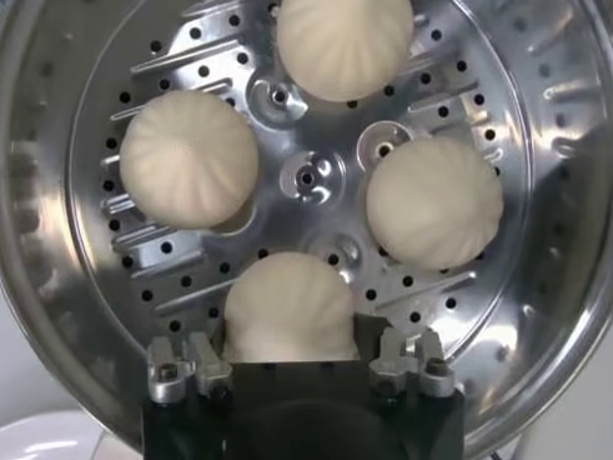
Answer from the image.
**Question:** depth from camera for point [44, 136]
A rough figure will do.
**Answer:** 8 in

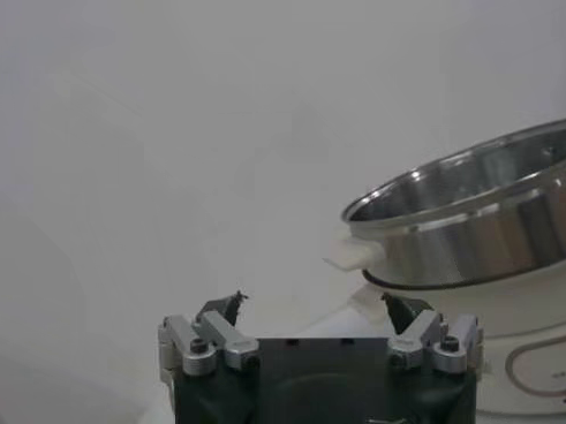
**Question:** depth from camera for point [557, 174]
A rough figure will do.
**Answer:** 11 in

